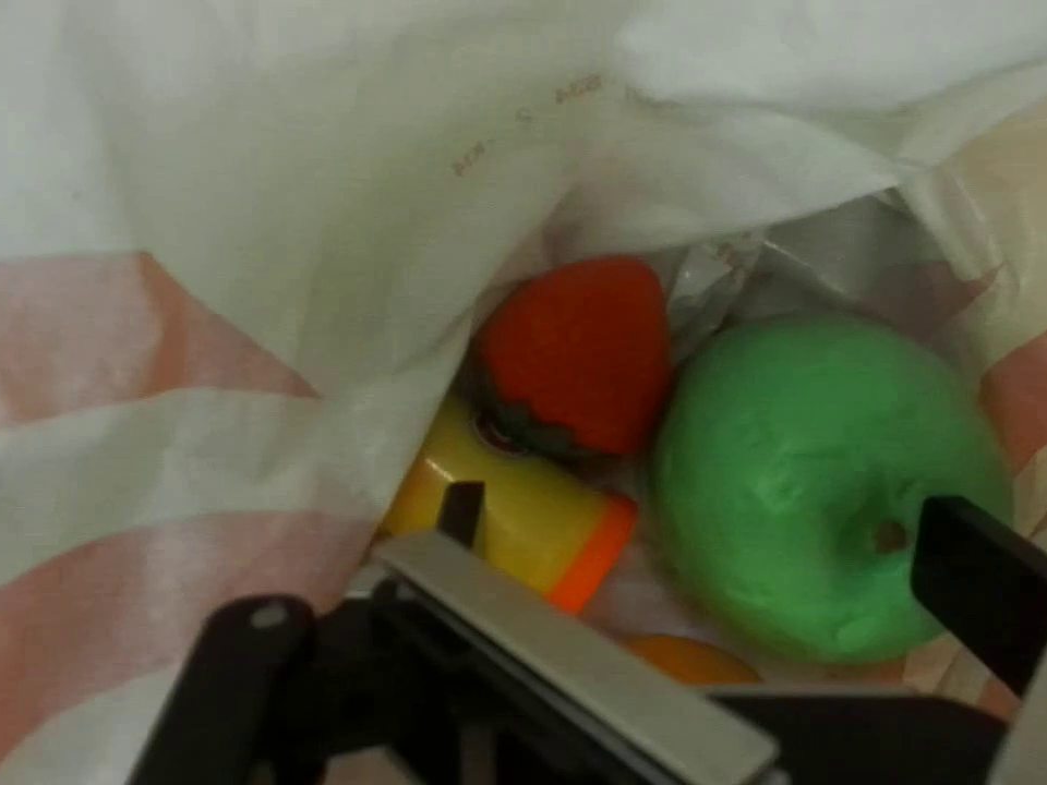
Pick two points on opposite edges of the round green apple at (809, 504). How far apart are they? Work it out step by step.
Physical span ≈ 7.5 cm
Opposite edges: (732, 632), (911, 339)
Span in the image = √((911 - 732)² + (632 - 339)²) = 343 px
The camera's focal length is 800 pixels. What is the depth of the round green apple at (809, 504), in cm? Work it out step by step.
Depth = focal length × physical span / span in the image = 800 × 7.5 / 343 = 17.5 cm
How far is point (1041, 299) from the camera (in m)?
0.182
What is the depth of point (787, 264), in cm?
20.5
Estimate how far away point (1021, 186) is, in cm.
18.0
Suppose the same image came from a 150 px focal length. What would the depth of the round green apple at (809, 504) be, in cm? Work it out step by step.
Depth = focal length × physical span / span in the image = 150 × 7.5 / 343 = 3.3 cm
